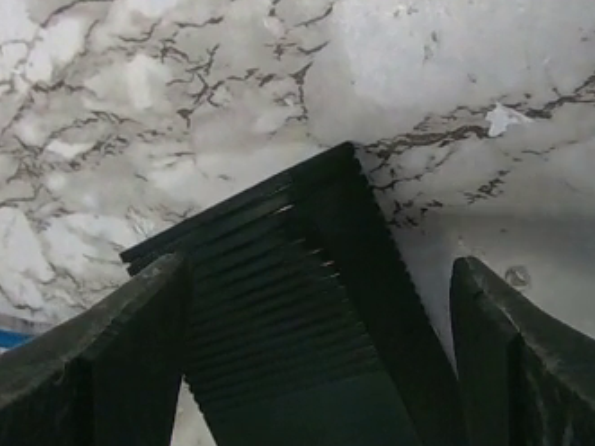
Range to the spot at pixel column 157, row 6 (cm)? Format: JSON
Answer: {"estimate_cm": 20.0}
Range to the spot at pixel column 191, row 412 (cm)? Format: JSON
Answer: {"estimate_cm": 24.4}
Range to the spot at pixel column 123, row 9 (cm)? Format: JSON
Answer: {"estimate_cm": 20.7}
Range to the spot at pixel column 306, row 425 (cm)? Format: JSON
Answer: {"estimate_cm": 17.8}
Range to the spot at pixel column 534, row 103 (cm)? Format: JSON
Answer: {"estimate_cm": 14.9}
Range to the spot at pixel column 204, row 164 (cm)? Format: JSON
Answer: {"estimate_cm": 20.7}
